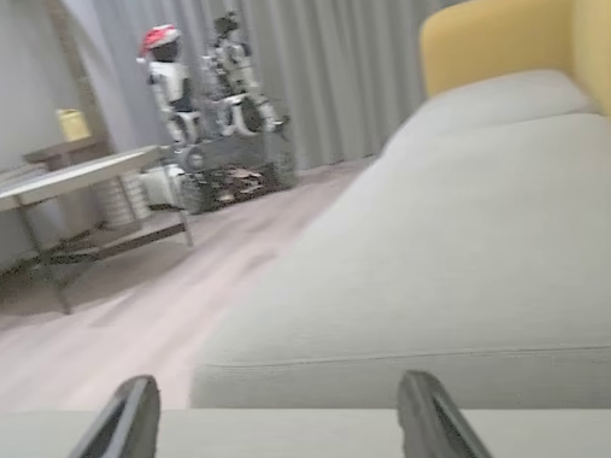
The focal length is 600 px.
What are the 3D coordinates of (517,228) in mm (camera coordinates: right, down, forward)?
(247, 2, 720)

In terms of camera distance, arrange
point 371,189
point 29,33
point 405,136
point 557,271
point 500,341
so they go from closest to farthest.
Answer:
point 500,341 < point 557,271 < point 371,189 < point 405,136 < point 29,33

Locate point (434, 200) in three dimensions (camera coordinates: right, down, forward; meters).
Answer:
(0.191, -0.039, 0.924)

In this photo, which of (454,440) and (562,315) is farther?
(562,315)

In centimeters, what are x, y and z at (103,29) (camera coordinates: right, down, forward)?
(-137.3, -132.6, 423.7)

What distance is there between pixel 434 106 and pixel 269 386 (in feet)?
6.316

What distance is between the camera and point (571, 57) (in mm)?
2582

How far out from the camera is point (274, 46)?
392.0 centimetres

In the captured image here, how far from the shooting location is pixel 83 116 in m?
3.446

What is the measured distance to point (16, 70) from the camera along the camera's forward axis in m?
3.349

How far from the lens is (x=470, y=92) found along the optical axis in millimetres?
2471

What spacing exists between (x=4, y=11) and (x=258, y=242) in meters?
2.054

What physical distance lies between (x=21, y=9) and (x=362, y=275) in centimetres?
346.2

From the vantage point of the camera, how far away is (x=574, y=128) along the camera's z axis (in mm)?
1261

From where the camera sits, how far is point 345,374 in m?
0.571

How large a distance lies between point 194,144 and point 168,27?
0.797 m

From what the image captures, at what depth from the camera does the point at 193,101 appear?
3.929 m

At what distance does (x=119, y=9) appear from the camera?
416.8 cm

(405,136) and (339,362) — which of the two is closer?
(339,362)

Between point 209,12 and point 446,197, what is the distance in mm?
3429

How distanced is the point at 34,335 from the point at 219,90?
2.076m

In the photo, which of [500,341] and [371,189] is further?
[371,189]

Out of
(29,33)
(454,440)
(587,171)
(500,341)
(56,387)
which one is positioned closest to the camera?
(454,440)
